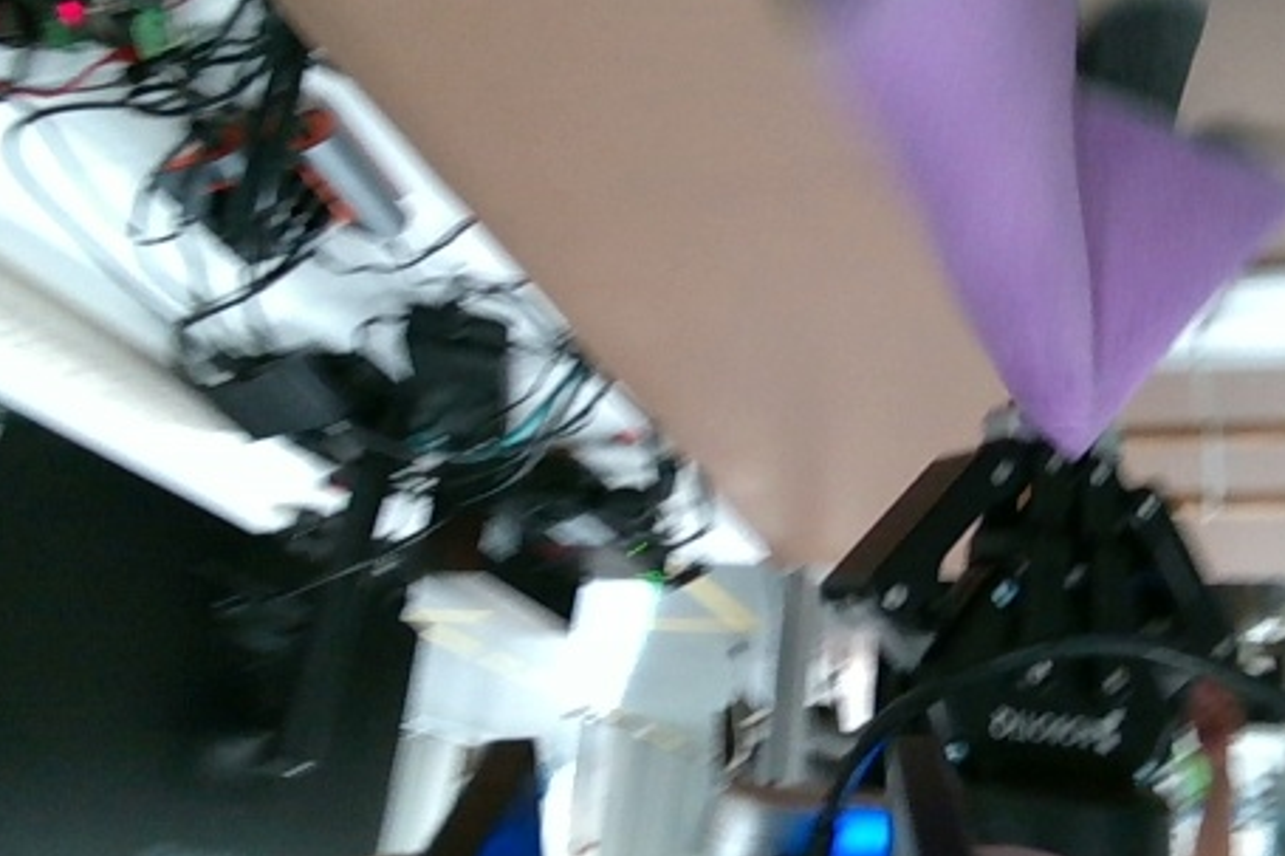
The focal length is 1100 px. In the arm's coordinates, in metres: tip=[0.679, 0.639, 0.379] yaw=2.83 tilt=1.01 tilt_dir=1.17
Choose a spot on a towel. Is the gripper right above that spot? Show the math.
Towel: at (1035, 159)
Going straight down, the gripper lands: above the picture
Offset right in the picture ≈ 0.055 m
Offset up in the picture ≈ -0.056 m
Picture right, in the arm's axes = (cos(yaw), sin(yaw)) = (cos(2.83), sin(2.83)) = (-0.952, 0.307)
Picture up, in the arm's axes = (-sin(yaw), cos(yaw)) = (-0.307, -0.952)
Move = offset right × picture right + offset up × picture up = 0.055 × (-0.952, 0.307) + (-0.056) × (-0.307, -0.952) = (-0.035, 0.070) m
Goal = tip + move = (0.679, 0.639) + (-0.035, 0.070) = (0.644, 0.709) m
Distance to move = √((-0.035)² + 0.070²) = 0.078 m
Lined up (within 0.02 m)? 0.078 ≥ 0.02, so no
